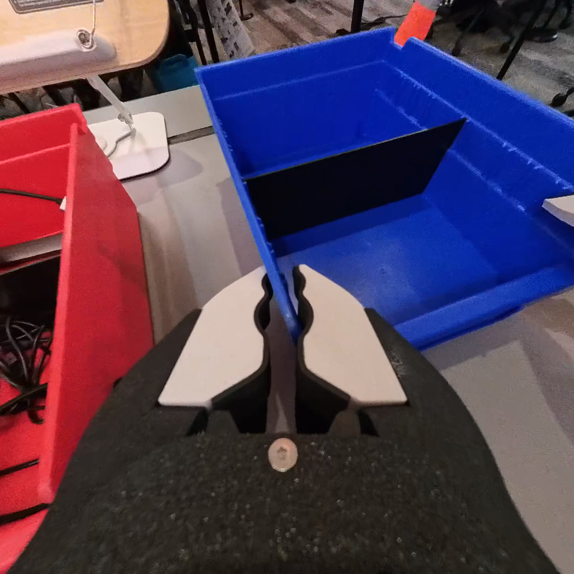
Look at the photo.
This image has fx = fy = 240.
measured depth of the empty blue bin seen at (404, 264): 224 millimeters
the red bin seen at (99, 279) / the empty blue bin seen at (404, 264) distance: 236 millimeters
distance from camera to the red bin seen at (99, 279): 145 millimeters
